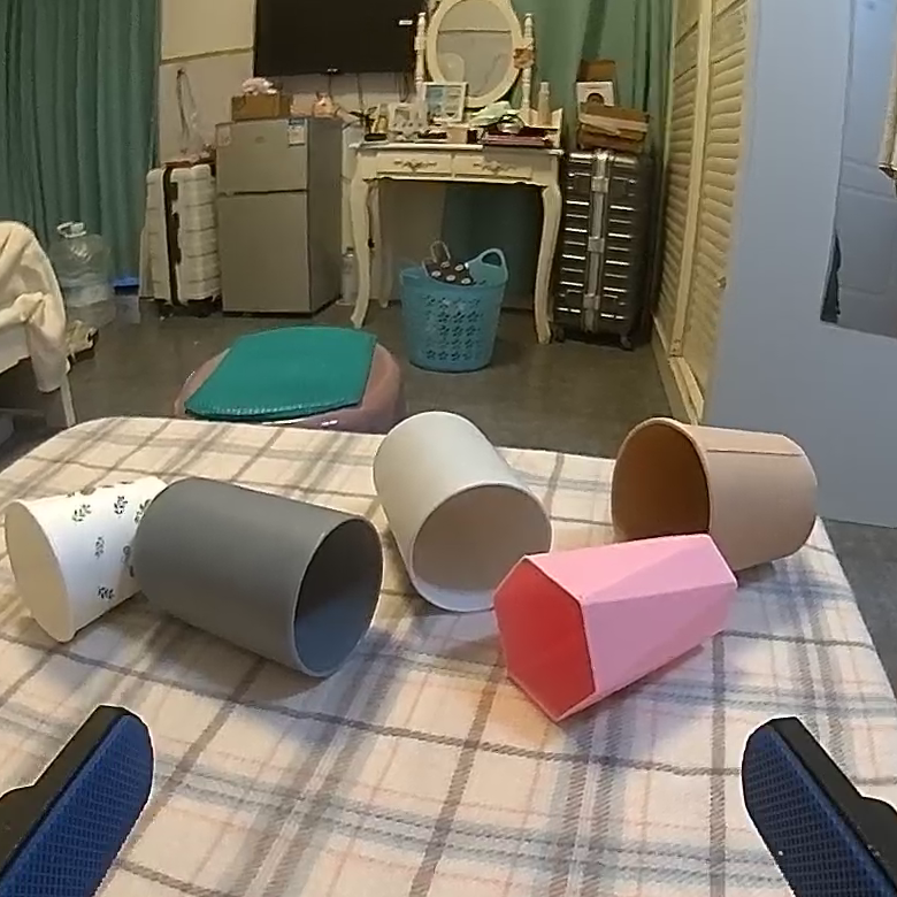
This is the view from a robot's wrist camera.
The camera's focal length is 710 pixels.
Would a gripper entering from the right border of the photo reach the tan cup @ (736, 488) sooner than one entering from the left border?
yes
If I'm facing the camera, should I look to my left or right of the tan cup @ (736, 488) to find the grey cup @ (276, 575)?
right
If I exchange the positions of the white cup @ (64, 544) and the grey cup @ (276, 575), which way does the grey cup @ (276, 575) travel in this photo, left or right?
left
